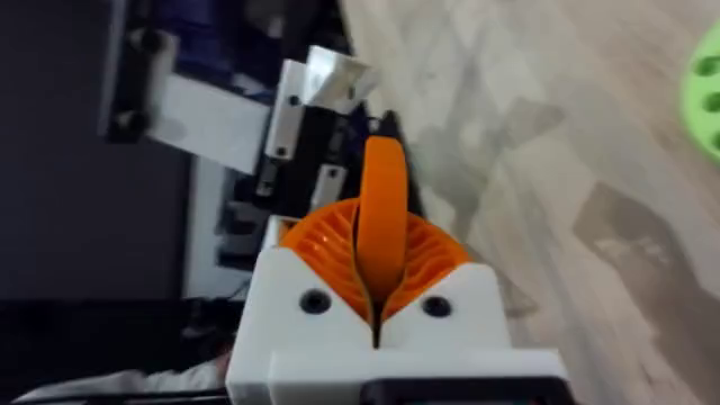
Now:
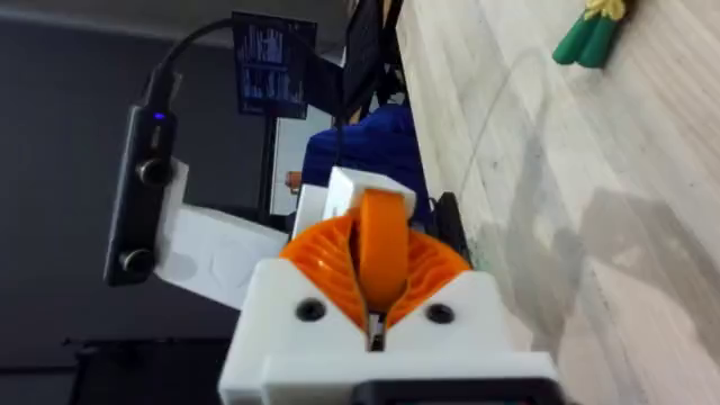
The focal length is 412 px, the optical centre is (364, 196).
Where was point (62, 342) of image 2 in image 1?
out of view
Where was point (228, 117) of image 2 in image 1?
hidden
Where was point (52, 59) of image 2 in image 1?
out of view
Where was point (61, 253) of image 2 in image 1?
out of view
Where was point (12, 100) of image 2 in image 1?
out of view
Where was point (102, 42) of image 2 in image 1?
out of view
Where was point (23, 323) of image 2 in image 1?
out of view
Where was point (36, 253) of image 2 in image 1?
out of view
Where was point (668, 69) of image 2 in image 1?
out of view
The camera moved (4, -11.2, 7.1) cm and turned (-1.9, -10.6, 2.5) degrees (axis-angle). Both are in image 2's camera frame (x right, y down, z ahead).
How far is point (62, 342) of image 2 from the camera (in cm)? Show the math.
In image 1: out of view, so can't triangulate
Depth ≈ 109.6 cm
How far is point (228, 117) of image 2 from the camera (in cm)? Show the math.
In image 1: hidden, so can't triangulate
Depth ≈ 155.8 cm
